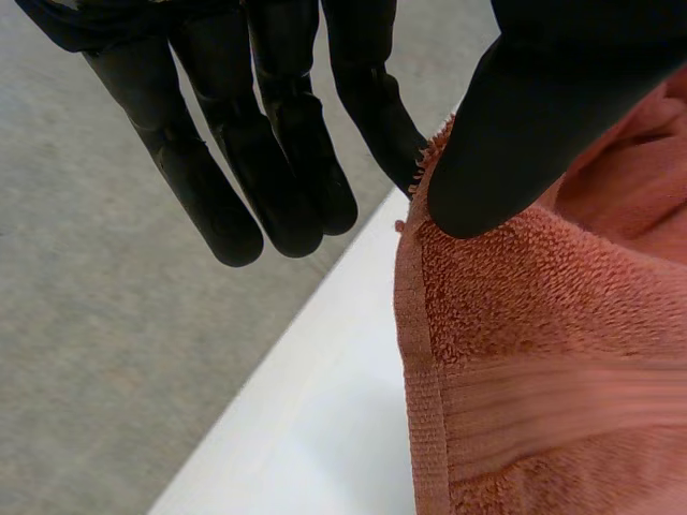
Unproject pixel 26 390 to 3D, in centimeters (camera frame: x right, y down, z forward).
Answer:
(-38.9, 15.8, 51.0)

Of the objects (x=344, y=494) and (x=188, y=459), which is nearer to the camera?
(x=344, y=494)

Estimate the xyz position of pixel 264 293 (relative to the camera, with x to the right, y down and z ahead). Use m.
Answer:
(-0.125, 0.051, 0.662)

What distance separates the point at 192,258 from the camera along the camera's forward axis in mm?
598

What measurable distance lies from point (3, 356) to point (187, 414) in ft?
0.78

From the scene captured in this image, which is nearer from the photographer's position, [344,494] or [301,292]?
[344,494]

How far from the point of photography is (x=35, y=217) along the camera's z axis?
0.49 m

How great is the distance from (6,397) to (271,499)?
1.116 feet

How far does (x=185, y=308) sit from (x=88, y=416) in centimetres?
18.2

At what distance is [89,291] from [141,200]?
0.13 metres

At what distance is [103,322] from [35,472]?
7.88 inches

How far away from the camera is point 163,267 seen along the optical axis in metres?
0.58

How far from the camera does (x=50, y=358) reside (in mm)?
520

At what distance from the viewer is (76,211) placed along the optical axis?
513mm

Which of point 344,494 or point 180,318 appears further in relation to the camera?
point 180,318

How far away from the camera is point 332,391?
0.52 metres

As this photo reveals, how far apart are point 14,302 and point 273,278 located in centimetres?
32.8

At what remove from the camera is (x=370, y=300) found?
1.928 feet

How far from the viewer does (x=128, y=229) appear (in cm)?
54.8

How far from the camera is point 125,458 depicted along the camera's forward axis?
0.57m

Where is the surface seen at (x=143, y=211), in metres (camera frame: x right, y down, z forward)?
(-0.266, -0.065, 0.556)
